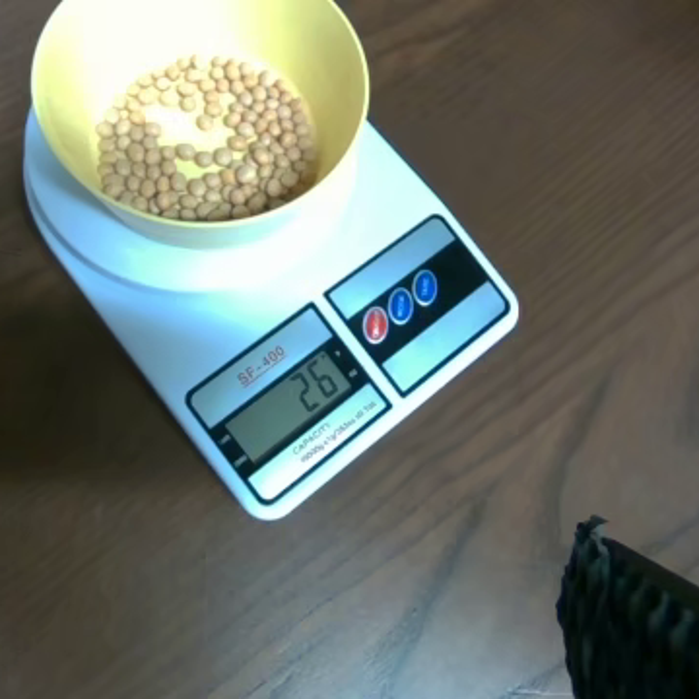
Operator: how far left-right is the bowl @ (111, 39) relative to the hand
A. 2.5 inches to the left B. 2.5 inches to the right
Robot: A
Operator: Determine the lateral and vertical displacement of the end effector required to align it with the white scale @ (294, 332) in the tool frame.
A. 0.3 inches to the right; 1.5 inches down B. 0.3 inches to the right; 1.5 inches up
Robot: A
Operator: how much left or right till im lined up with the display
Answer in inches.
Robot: 0.7 inches to the right
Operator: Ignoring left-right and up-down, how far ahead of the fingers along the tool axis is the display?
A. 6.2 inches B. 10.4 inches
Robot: A
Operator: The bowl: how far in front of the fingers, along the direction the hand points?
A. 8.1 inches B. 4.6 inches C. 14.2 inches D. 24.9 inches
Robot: A
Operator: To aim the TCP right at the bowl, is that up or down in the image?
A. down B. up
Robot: B
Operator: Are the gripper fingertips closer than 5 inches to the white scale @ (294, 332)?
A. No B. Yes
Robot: A
